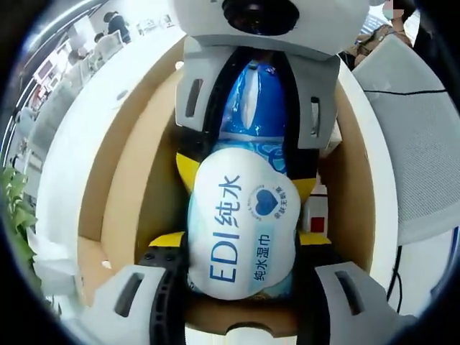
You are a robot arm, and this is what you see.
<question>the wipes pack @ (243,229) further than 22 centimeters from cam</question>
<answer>no</answer>
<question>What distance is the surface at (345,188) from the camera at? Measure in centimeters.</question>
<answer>11.1 centimeters</answer>
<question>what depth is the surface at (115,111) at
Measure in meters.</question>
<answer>0.253 meters</answer>
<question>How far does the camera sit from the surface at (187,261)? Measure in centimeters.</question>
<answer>8.6 centimeters</answer>
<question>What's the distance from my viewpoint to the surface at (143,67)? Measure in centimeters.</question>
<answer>32.3 centimeters</answer>
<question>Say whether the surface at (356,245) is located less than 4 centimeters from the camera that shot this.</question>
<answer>no</answer>
